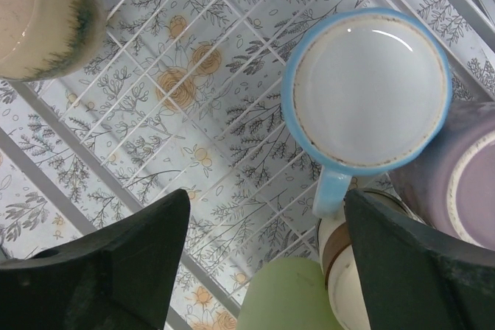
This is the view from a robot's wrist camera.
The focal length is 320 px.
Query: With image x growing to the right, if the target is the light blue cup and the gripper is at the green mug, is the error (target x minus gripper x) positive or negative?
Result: Positive.
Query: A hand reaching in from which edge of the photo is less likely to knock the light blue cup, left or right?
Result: Left.
